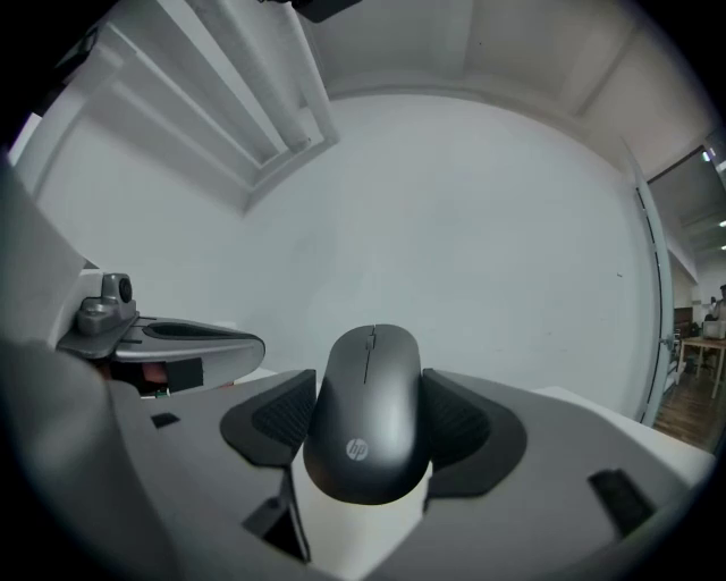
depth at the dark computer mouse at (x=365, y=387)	7.3cm
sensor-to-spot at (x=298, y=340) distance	71.4cm
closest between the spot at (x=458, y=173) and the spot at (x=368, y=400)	the spot at (x=368, y=400)
